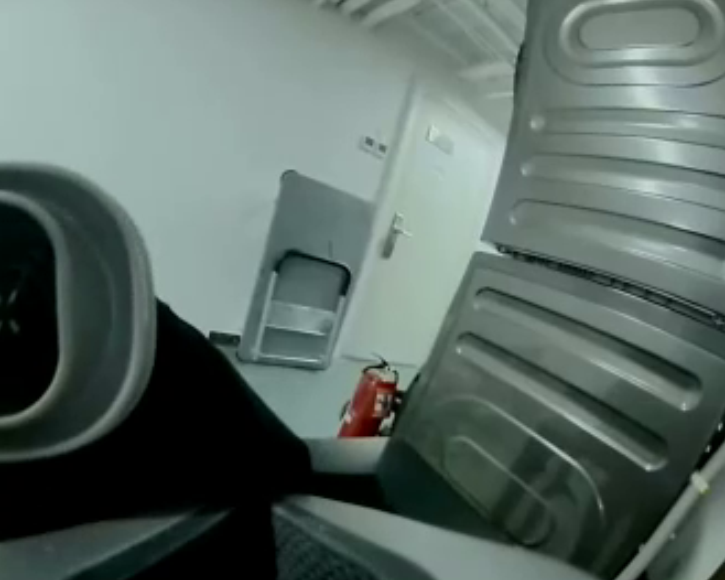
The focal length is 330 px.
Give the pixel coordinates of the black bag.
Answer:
[195,428]

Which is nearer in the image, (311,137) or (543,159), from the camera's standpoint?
(543,159)

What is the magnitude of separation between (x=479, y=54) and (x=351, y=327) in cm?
226.9

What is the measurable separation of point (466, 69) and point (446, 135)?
1.836 ft

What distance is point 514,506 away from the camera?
1.719ft

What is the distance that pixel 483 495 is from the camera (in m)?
0.571

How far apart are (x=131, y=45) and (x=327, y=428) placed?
7.142 ft

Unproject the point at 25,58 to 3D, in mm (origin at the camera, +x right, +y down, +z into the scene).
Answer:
(-1488, -1231, 910)

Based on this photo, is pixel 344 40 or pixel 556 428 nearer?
pixel 556 428

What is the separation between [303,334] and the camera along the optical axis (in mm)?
2037

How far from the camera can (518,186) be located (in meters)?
0.655

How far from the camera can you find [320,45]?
1.858 metres

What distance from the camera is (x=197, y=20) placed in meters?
1.399

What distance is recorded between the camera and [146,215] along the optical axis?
1.485 metres

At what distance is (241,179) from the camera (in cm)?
176.6

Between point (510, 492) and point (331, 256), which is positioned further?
point (331, 256)

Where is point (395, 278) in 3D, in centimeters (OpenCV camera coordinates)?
(25.5, -8.5, 266.2)

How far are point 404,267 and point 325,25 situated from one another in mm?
1764
